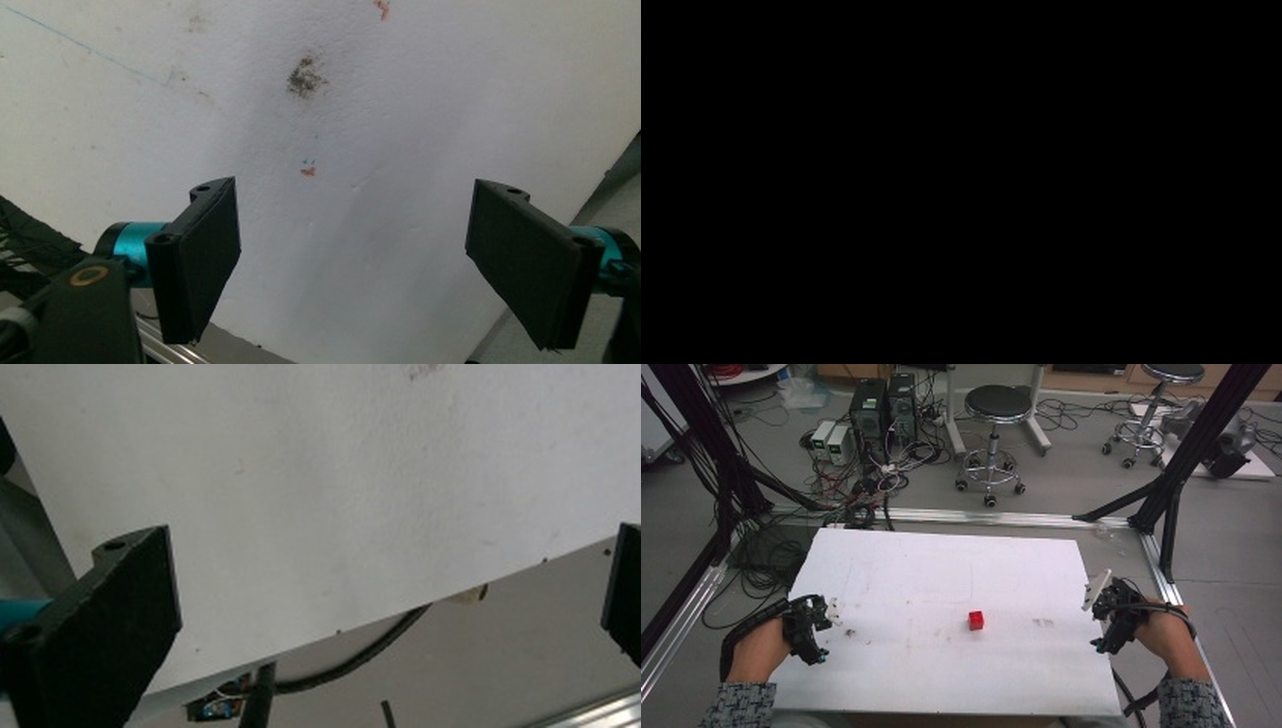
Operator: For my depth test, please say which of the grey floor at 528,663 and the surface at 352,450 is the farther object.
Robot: That would be the grey floor at 528,663.
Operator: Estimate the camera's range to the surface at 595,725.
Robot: I'd estimate 99.1 centimetres.
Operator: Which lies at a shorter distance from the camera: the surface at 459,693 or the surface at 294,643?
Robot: The surface at 294,643.
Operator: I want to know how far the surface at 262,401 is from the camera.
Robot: Roughly 23.4 centimetres.
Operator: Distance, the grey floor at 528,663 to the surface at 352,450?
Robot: Around 86.6 centimetres, point to point.
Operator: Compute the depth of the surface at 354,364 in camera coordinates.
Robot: Approximately 23.4 centimetres.
